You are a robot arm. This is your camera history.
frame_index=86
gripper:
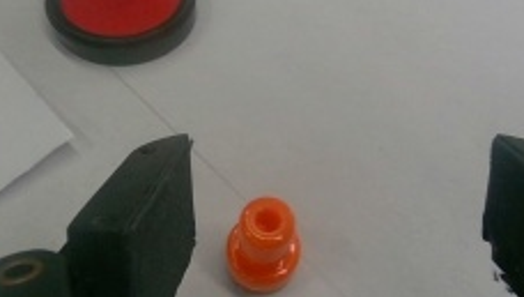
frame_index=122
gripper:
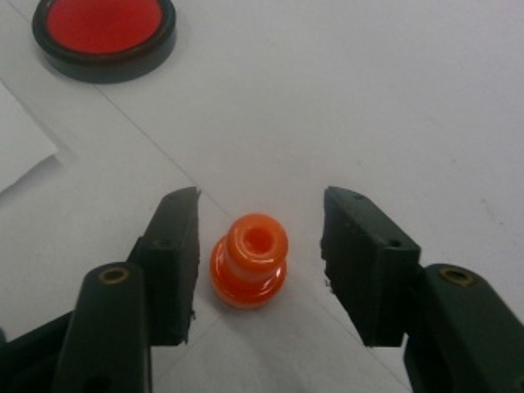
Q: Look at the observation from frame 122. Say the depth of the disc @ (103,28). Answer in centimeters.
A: 16.5
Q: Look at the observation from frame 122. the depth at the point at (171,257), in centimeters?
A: 7.0
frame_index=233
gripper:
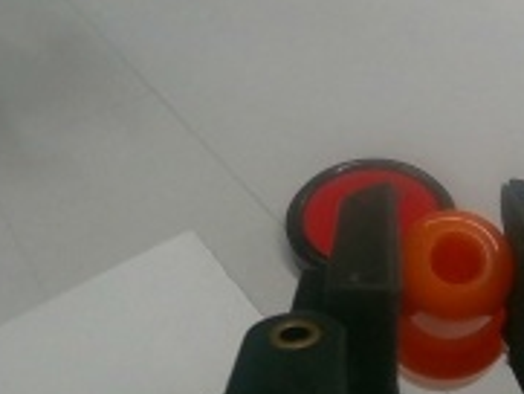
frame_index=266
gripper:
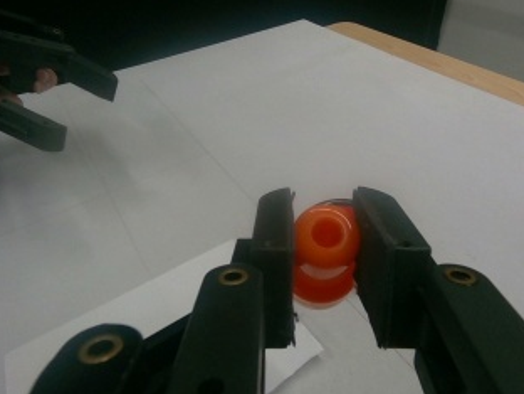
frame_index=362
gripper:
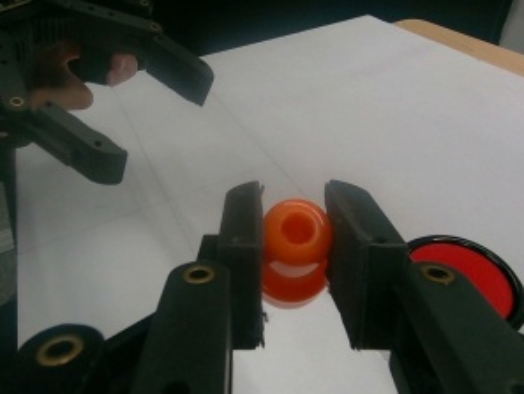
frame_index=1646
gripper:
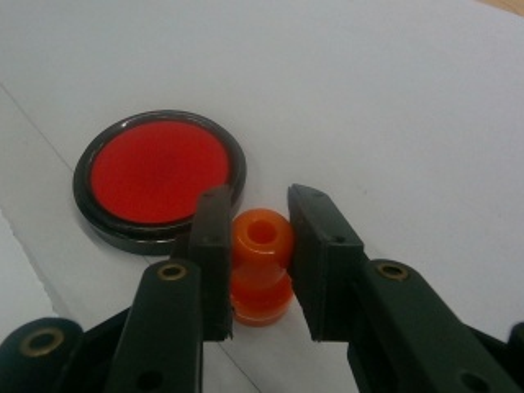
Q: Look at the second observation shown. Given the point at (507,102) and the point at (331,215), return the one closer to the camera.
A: point at (331,215)
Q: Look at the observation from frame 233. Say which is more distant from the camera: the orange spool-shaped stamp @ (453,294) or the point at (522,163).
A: point at (522,163)
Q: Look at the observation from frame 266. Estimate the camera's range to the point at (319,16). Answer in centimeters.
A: 95.4
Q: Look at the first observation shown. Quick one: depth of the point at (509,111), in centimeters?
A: 23.1
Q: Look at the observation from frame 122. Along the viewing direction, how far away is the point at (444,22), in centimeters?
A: 21.9
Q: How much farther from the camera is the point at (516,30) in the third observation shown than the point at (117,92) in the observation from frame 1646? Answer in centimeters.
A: 17.5
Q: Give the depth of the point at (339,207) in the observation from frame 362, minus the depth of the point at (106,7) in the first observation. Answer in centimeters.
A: -15.3
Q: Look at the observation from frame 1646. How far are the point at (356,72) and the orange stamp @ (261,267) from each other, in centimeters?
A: 16.4
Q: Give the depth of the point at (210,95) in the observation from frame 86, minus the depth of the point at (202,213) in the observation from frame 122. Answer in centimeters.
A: 8.6
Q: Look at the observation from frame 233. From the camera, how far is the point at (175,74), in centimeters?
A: 37.3
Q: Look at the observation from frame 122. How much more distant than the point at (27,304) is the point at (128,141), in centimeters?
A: 3.6
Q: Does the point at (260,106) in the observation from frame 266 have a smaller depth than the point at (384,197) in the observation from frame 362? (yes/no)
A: No.
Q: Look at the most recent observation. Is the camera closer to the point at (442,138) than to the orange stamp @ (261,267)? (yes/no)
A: No.
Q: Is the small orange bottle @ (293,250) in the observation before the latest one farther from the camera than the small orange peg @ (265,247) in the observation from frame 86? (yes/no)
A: No.
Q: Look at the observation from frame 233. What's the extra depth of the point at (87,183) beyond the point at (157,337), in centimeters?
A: 7.1
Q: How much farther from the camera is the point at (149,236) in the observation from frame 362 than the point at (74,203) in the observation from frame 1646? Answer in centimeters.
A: 12.5
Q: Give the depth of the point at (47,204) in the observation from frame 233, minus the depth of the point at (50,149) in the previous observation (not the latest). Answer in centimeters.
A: 14.9
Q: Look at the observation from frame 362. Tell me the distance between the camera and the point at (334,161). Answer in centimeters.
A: 31.6
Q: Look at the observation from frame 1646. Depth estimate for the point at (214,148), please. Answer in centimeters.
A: 15.0
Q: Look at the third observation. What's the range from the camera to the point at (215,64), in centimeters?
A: 37.5
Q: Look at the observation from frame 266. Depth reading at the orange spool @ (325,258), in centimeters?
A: 9.0
